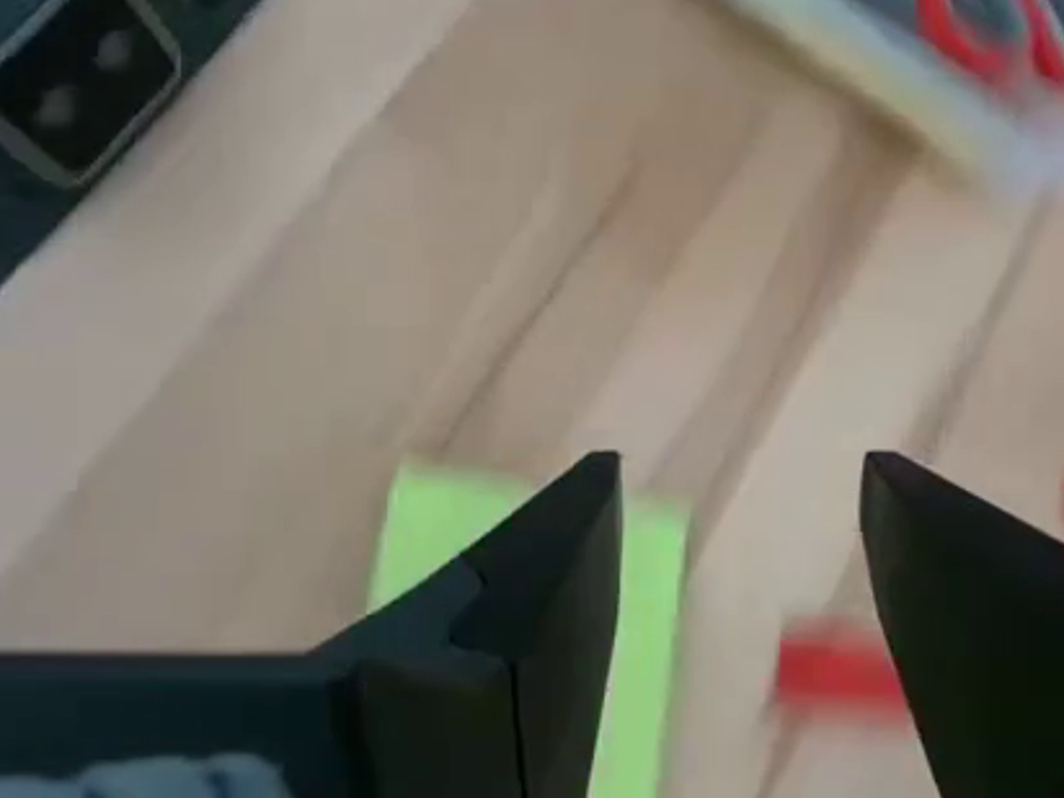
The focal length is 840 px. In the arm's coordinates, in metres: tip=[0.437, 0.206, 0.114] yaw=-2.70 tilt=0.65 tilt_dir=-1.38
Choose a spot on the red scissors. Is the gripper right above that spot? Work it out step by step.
Red scissors: at (1003, 9)
Going straight down, the gripper lands at: (616, 528)
Offset right in the image ≈ 0.108 m
Offset up in the image ≈ 0.148 m
Image right, in the arm's axes = (cos(yaw), sin(yaw)) = (cos(-2.70), sin(-2.70)) = (-0.904, -0.427)
Image up, in the arm's axes = (-sin(yaw), cos(yaw)) = (0.427, -0.904)
Move = offset right × image right + offset up × image up = 0.108 × (-0.904, -0.427) + 0.148 × (0.427, -0.904) = (-0.034, -0.180) m
New position = tip + move = (0.437, 0.206) + (-0.034, -0.180) = (0.403, 0.026) m
Distance to move = √((-0.034)² + (-0.180)²) = 0.183 m
Lined up (within 0.02 m)? 0.183 ≥ 0.02, so no
